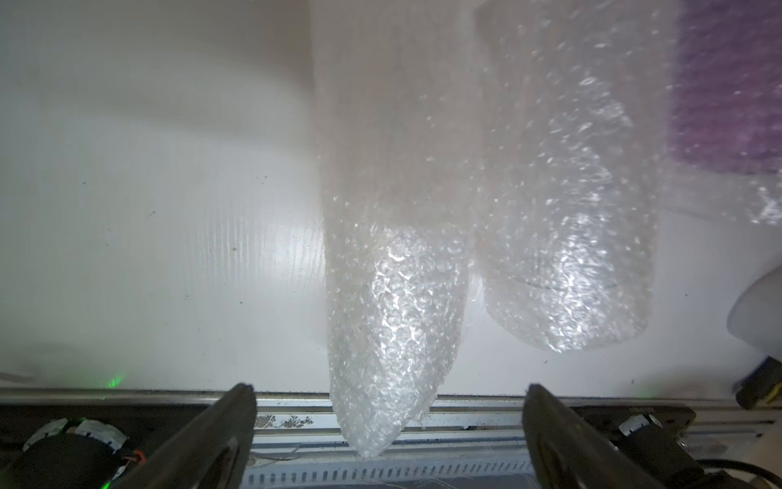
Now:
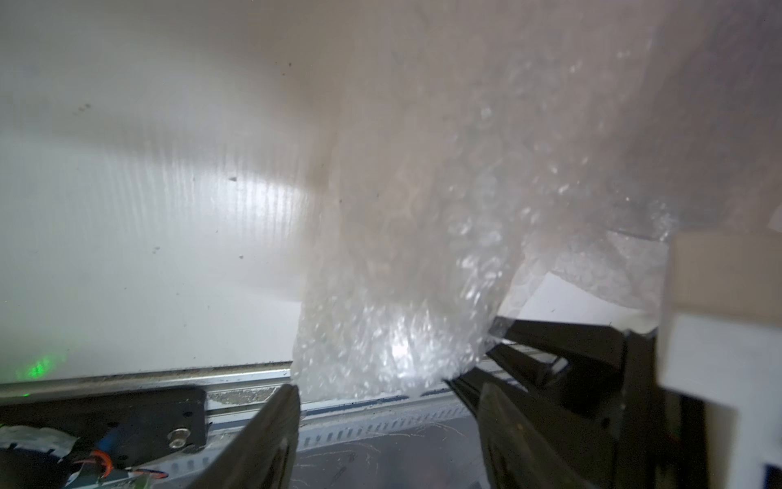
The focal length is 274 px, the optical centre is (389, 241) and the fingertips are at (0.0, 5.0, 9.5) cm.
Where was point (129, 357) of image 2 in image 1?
[166, 376]
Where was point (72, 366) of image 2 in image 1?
[131, 380]
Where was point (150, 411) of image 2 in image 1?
[176, 422]
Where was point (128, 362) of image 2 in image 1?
[166, 380]
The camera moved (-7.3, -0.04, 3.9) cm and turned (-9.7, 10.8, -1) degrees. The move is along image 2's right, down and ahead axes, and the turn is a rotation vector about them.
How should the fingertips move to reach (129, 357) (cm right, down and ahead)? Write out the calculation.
In image 1: (166, 376)
Lens distortion: small
Without the rotation = (166, 376) rotated by (9.7, -10.8, 1) degrees = (83, 337)
Disparity in x = 83 - 129 = -46 px
Pixels from centre = 83 - 389 = -306 px
Depth = (focal length × move right - pixels from centre × move ahead) / disparity = (274 × (-7.3) - (-306) × 3.9) / (-46) = (-2000.2 - (-1193.4)) / (-46) = -806.8 / (-46) = 17.5 cm
Right of the camera ≈ -16.7 cm
Down from the camera ≈ 7.0 cm
From the fingertips = (right, down, depth) - fingertips = (-16.7, 7.0, 17.5) - (0.0, 5.0, 9.5) = (-16.7, 2.0, 8.0) cm
Between the fingers? no
